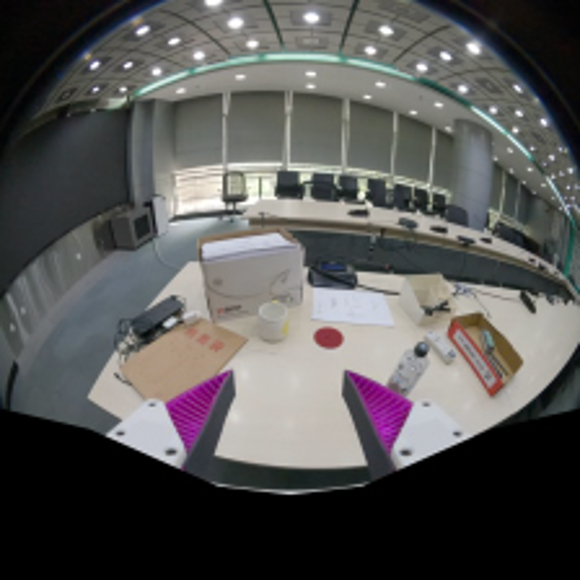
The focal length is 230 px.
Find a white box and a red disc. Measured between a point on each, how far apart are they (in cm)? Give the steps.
White box: pixel (249, 270), depth ≈ 64.8 cm
Red disc: pixel (327, 332), depth ≈ 69.2 cm
Difference in the image plane ≈ 30.1 cm
Depth difference = 69.2 - 64.8 = 4.4 cm
Distance = sqrt(difference in the image plane^2 + depth difference^2) = sqrt(30.1^2 + 4.4^2) = 30.4 cm
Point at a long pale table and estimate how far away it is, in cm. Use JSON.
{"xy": [286, 389], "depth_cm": 51.2}
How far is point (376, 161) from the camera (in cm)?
475.3
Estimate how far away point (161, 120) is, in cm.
307.6
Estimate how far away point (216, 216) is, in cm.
485.0
